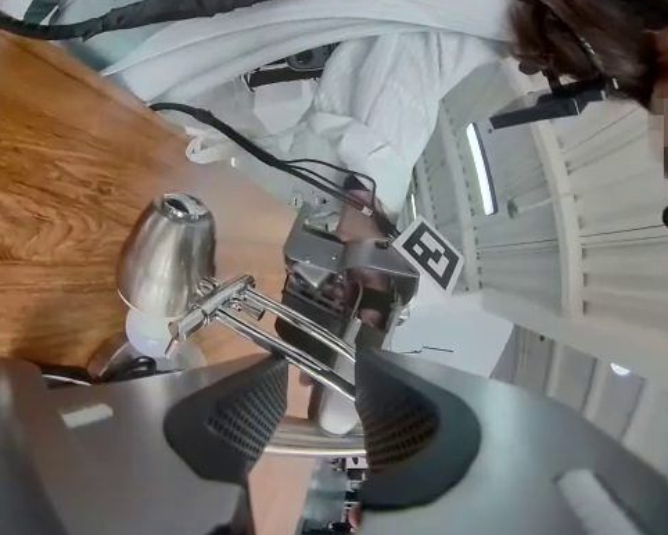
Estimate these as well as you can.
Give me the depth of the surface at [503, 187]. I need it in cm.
221.5 cm
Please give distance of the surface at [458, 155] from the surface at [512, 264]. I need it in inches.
85.9 in
